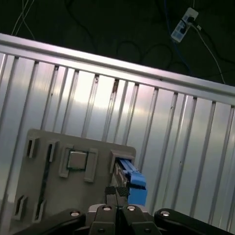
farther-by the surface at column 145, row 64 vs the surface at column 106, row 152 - 87cm
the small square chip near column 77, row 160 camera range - 35cm
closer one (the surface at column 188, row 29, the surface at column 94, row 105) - The surface at column 94, row 105
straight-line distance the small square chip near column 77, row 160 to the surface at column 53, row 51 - 21cm
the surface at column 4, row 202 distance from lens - 35cm
